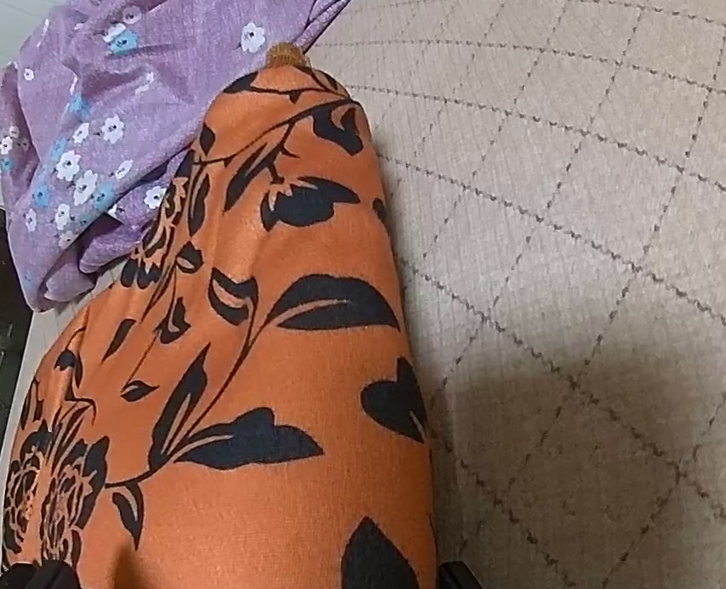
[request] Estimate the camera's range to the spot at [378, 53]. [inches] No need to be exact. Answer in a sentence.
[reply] The distance from the camera to the spot at [378, 53] is 10 inches.
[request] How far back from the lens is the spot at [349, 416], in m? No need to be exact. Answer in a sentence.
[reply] The camera sees the spot at [349, 416] at a depth of 0.10 metres.
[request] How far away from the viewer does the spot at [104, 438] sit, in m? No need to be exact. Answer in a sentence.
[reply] The spot at [104, 438] is at a depth of 0.15 metres.
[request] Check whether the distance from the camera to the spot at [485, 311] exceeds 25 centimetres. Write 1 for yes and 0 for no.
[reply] 0
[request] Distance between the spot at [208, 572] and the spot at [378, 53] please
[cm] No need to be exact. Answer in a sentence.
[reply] The spot at [378, 53] lies at a distance from the spot at [208, 572] of about 26 centimetres.
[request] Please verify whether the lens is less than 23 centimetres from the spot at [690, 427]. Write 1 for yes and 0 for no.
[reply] 1
